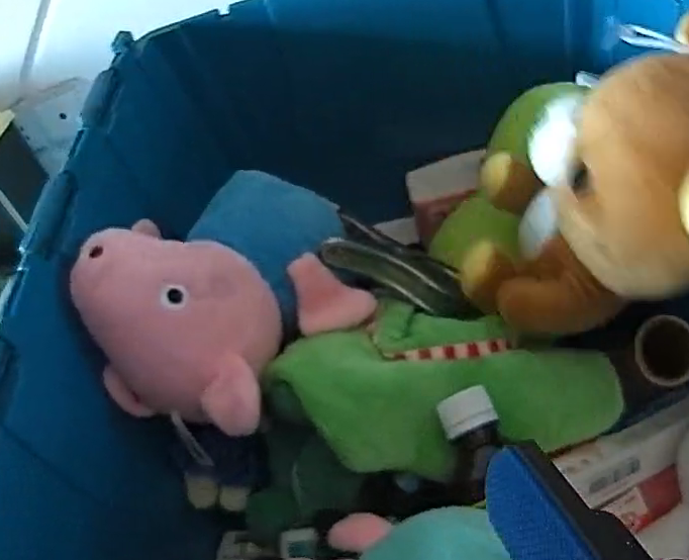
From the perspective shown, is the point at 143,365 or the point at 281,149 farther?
the point at 281,149

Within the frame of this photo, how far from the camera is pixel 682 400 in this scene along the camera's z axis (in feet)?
1.054

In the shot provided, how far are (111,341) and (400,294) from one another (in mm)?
168

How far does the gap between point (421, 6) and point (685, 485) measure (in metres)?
0.368

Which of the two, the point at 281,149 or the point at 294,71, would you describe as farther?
the point at 281,149

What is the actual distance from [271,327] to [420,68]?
26.7cm

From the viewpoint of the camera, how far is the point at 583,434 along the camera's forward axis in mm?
304

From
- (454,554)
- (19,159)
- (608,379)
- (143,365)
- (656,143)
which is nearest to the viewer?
(454,554)

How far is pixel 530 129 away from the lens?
0.408m

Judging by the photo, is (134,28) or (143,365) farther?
(134,28)

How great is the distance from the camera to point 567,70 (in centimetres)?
47.6

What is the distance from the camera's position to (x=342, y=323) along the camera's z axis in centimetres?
33.6

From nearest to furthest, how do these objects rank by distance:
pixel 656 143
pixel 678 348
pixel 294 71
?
1. pixel 656 143
2. pixel 678 348
3. pixel 294 71

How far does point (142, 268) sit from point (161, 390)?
6.1cm

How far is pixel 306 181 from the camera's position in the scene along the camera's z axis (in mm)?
547

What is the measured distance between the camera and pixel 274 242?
343 millimetres

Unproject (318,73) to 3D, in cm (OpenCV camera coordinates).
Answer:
(-1.7, -16.3, 47.7)

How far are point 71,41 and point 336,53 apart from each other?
425 millimetres

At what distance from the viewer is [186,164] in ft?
1.518

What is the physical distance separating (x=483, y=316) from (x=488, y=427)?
0.272 ft

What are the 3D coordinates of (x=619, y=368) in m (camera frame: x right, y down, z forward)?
(0.172, 0.054, 0.357)

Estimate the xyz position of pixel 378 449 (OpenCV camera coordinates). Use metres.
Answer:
(0.018, 0.081, 0.294)

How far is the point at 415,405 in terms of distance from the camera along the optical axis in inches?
11.98
